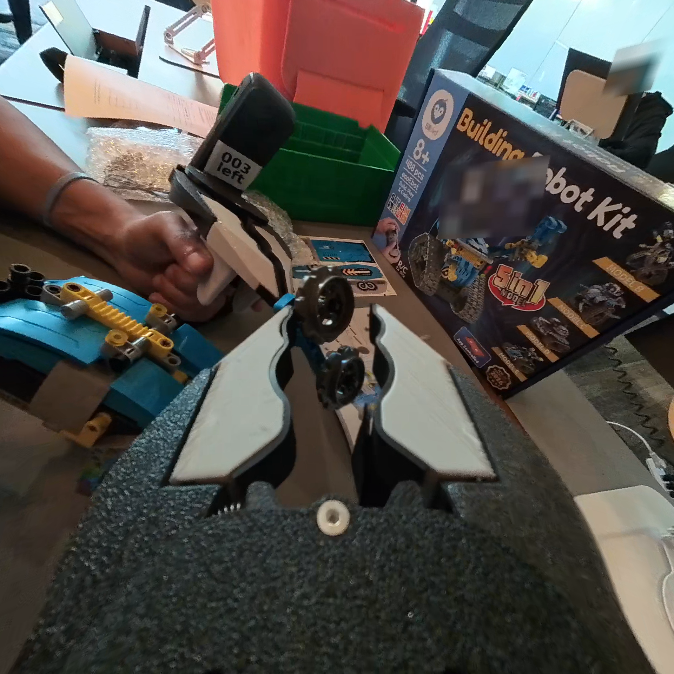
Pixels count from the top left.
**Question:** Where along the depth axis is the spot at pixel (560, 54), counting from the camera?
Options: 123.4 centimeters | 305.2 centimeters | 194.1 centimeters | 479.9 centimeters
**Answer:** 305.2 centimeters

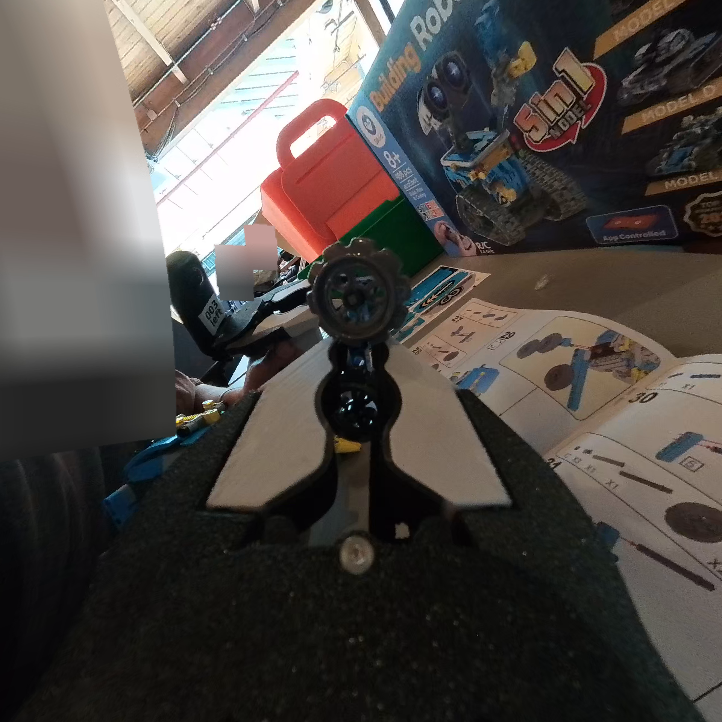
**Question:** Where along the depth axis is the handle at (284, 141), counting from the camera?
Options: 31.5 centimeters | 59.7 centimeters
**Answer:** 59.7 centimeters

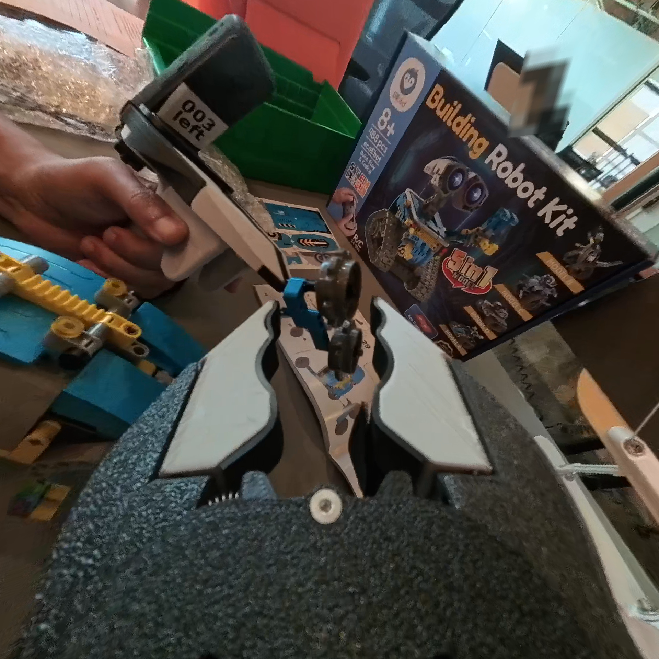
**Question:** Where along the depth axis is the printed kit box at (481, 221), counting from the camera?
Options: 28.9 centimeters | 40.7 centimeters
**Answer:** 28.9 centimeters

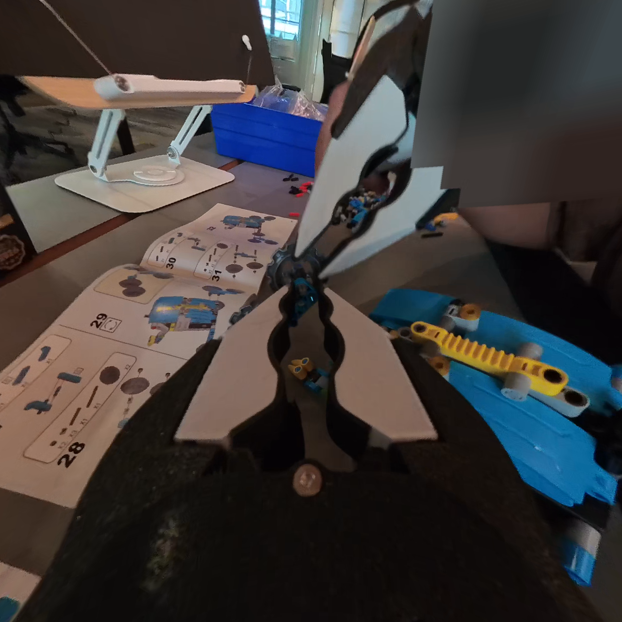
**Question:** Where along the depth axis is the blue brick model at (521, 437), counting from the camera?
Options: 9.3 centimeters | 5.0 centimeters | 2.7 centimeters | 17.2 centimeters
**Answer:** 9.3 centimeters

